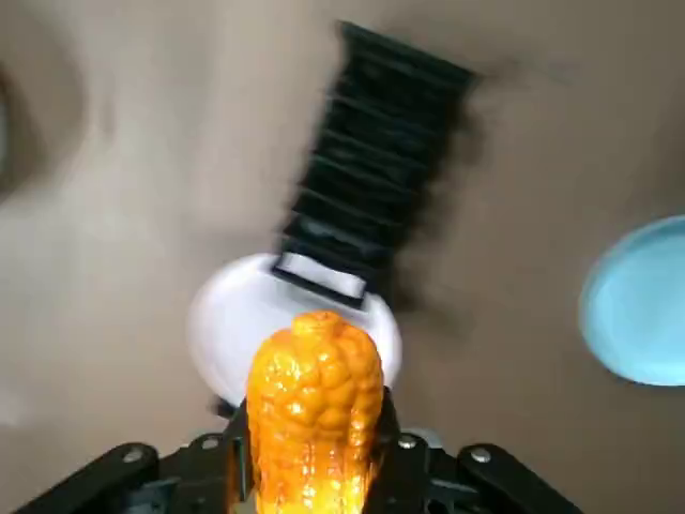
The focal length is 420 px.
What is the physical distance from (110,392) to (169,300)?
0.553 feet

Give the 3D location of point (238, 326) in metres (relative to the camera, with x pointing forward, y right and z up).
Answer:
(0.386, -0.099, -0.063)

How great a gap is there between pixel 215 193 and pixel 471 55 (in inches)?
11.60

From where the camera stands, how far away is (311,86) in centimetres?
41.1

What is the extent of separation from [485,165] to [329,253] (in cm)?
18.1

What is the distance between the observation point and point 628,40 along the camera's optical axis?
37.2 centimetres

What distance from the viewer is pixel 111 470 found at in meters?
0.10

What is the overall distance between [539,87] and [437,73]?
0.387 feet

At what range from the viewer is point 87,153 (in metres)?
0.46

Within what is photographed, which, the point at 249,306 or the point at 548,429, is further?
the point at 548,429

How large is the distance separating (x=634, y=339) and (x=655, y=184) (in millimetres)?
167

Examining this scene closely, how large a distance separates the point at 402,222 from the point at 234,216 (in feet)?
0.61

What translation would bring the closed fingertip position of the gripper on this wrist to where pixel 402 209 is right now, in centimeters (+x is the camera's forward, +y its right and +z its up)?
(24.9, 6.6, 10.3)

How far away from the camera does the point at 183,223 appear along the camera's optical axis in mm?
467

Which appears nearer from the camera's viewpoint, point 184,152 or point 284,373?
point 284,373

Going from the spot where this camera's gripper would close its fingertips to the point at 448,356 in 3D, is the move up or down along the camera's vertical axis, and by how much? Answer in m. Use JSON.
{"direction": "down", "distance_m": 0.058}

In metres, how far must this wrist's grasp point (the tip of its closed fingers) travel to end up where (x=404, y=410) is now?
0.38

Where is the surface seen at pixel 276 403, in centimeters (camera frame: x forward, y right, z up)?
(11.4, -1.9, -4.0)

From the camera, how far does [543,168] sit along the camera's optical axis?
41.1cm

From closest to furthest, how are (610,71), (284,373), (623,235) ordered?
(284,373) → (610,71) → (623,235)

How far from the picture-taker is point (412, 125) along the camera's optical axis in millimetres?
379

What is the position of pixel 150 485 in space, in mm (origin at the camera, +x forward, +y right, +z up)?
(98, -46, -54)

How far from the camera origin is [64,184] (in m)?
0.47

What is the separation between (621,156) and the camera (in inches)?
15.76

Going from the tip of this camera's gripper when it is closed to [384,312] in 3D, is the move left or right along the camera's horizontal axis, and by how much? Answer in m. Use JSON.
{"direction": "right", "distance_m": 0.050}

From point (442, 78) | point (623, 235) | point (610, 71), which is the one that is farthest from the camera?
point (623, 235)
